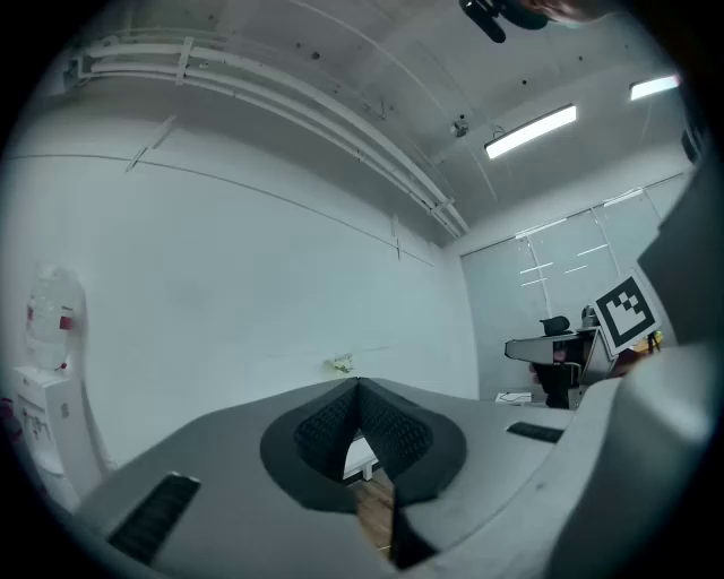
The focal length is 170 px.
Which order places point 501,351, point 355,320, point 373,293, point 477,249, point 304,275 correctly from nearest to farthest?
point 304,275 → point 355,320 → point 373,293 → point 501,351 → point 477,249

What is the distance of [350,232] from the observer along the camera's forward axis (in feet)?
5.12

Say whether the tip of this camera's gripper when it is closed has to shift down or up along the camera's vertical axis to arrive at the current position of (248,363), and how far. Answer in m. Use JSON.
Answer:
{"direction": "down", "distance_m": 0.353}

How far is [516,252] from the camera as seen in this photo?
6.757ft

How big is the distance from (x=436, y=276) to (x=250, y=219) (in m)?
2.46

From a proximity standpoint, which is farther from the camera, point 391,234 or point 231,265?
point 391,234

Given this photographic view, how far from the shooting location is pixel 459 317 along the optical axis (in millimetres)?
2522

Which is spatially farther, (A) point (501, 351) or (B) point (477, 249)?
(B) point (477, 249)

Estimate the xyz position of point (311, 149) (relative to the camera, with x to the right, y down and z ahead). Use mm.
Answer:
(-570, -1549, 1539)

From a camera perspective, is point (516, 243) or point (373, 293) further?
point (516, 243)

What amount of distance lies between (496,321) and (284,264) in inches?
109.43

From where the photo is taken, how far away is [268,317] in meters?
0.93

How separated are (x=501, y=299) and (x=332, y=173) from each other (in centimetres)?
282.7

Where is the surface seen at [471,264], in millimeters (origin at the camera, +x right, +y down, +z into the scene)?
(1811, -424, 2572)

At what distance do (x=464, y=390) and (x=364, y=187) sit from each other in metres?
3.25

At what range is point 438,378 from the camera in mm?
1890

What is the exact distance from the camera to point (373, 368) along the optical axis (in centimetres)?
131.7

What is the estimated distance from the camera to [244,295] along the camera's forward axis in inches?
34.24

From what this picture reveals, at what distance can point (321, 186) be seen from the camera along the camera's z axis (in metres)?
1.49

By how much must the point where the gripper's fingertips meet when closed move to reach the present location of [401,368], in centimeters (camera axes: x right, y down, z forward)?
(35.1, 69.7, 140.6)

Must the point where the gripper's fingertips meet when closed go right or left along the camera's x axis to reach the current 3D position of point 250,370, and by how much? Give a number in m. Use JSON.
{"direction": "left", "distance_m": 0.622}

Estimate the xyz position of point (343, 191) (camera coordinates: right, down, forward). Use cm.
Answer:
(-21.2, -104.7, 167.6)

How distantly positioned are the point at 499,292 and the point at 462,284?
0.61m

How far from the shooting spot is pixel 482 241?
2469 millimetres

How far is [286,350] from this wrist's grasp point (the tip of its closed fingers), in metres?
1.00

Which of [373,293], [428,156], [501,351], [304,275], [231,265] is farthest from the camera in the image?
[428,156]

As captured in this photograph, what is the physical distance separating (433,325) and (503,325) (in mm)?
1124
